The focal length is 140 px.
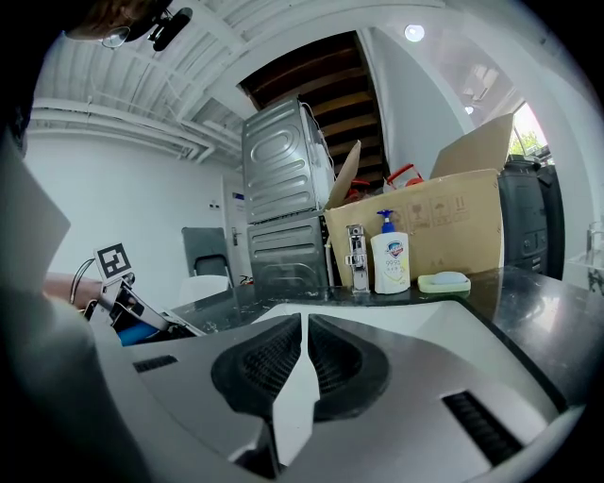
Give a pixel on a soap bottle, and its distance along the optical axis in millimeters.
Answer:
[391,260], 301 millimeters

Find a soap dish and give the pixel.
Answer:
(445, 280)

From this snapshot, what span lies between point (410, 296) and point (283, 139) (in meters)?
0.974

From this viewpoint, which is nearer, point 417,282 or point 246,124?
point 417,282

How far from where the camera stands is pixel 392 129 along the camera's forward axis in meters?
1.330

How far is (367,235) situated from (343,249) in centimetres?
8.7

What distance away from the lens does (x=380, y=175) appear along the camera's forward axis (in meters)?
1.988

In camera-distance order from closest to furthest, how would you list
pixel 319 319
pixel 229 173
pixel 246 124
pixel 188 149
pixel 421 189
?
pixel 319 319, pixel 421 189, pixel 246 124, pixel 188 149, pixel 229 173

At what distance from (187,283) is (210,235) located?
129.1 cm

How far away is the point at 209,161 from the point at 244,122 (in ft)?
5.899

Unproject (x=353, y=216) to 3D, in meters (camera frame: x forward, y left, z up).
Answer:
(0.381, -0.138, 0.071)

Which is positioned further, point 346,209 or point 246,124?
point 246,124

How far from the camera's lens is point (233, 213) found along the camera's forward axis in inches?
99.01

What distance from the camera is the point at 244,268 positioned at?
2.592 m

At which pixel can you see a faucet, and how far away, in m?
(357, 257), 0.350 m

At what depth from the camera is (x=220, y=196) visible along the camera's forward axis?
2277mm

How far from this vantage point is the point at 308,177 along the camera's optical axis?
726 millimetres

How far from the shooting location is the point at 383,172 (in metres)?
1.900

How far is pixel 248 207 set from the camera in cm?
88.0

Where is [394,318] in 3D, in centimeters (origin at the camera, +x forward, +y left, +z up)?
(25.1, -19.0, -16.1)
